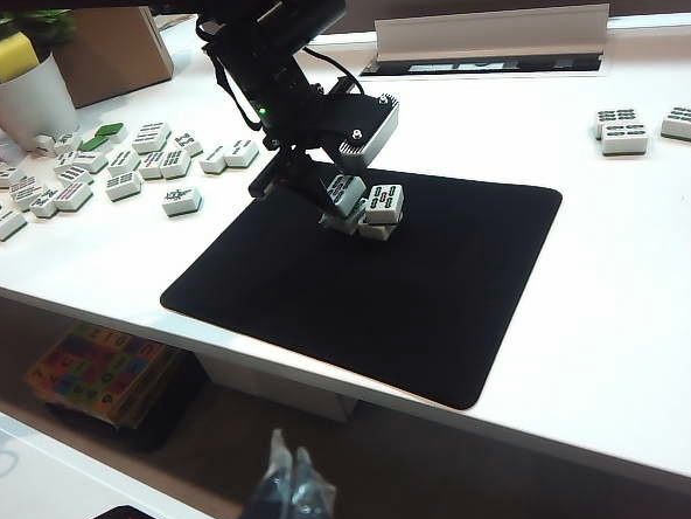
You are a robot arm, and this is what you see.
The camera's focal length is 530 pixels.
From where the picture was taken, the surface at (503, 48) is about 33.8 inches away.
Of the surface at (42, 144) and the surface at (356, 126), the lower depth value goes to the surface at (356, 126).
In camera coordinates, the surface at (182, 63) has a depth of 45.5 inches.
Looking at the surface at (263, 434) and the surface at (50, 178), what sits nearer the lens is the surface at (50, 178).
The distance between the lens and the surface at (123, 117) is 39.8 inches.
In the real scene, the surface at (42, 144) and the surface at (50, 178) are separated by 4.7 inches, point to point.
